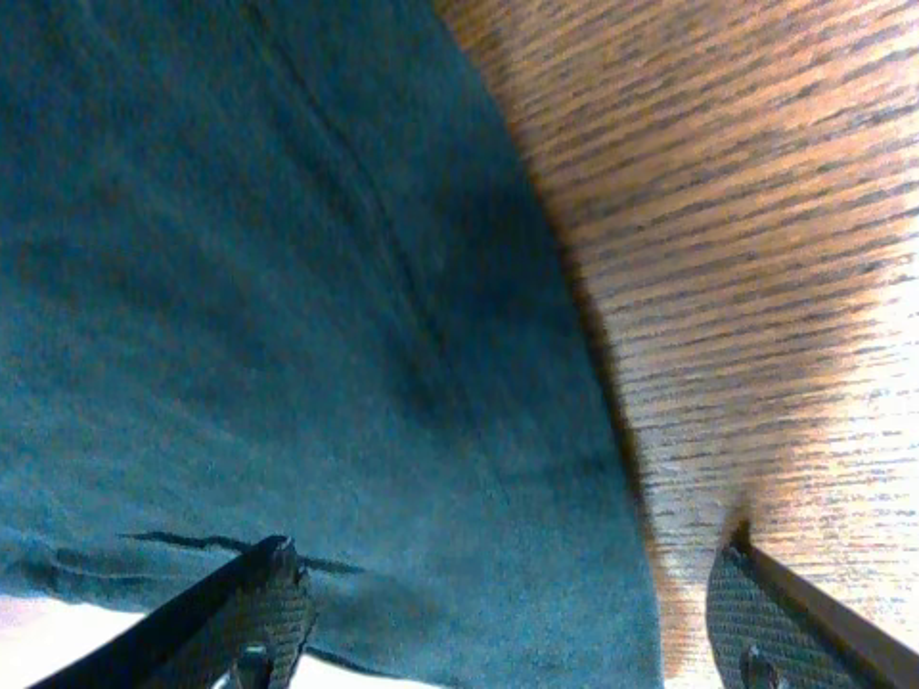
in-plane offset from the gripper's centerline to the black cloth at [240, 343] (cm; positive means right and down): (-4.5, -2.7)
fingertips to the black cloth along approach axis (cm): 2.4
